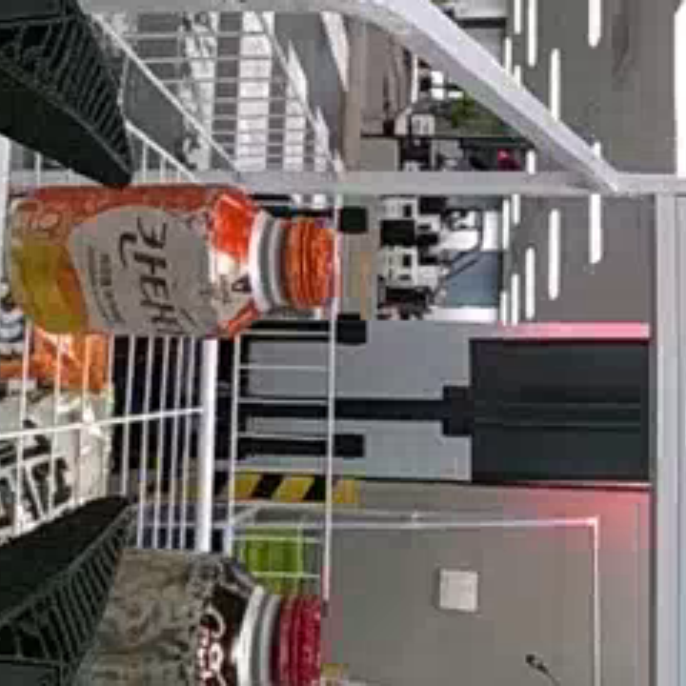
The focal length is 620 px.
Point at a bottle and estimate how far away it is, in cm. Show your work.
Pixel: (144, 261)
Edges: (172, 187), (172, 332)
Size in pixels = 332 - 187 = 145 px
Physical size ≈ 6.1 cm
Depth = focal length * physical size / size in pixels = 620 * 6.1 / 145 = 26.1 cm
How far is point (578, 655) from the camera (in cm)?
186.6
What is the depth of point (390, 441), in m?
2.09
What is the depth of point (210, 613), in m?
0.25
